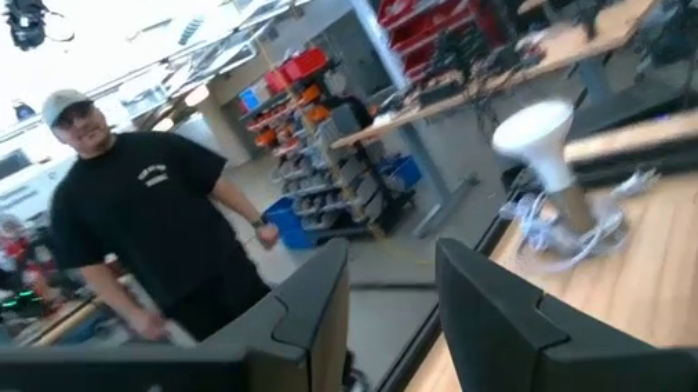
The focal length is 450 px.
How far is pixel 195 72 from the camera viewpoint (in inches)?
204.30

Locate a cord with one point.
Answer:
(534,231)

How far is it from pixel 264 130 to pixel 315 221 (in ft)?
2.827

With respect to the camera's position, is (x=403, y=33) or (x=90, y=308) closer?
(x=90, y=308)

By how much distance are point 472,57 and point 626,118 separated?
1.127m

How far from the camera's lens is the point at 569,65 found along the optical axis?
1.647 m

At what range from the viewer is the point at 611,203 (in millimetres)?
562

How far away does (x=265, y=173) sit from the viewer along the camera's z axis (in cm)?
534.6

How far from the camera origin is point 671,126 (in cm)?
66.5

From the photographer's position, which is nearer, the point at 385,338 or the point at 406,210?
the point at 385,338

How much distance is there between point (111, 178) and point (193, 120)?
4.236 metres

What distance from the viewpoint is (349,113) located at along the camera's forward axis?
2764 millimetres

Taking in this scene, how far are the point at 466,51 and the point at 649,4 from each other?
30.62 inches

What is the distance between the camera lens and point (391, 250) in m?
3.024

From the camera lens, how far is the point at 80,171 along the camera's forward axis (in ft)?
4.183

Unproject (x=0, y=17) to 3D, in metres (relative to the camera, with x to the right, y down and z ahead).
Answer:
(-2.900, -1.488, 3.673)

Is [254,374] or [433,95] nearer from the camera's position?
[254,374]

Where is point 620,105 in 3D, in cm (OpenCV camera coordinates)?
(77.6, -25.9, 125.4)
